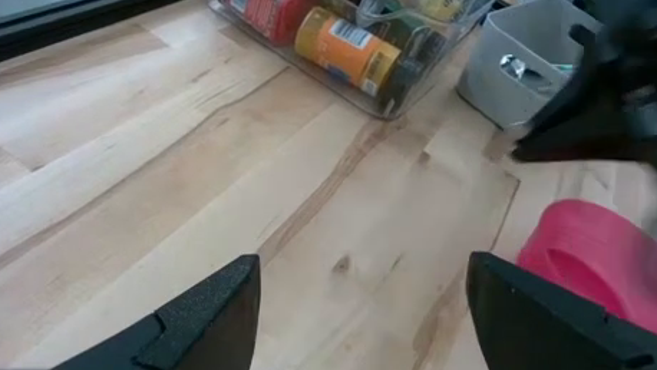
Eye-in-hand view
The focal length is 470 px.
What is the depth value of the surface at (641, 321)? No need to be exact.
Roughly 34 centimetres from the viewpoint.
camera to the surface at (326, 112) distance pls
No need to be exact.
That's 40 centimetres.
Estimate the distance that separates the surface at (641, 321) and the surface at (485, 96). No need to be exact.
Around 24 centimetres.
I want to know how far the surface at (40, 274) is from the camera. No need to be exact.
24 centimetres from the camera.
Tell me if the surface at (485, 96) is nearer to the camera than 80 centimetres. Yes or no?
yes
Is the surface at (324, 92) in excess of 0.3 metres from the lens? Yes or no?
yes
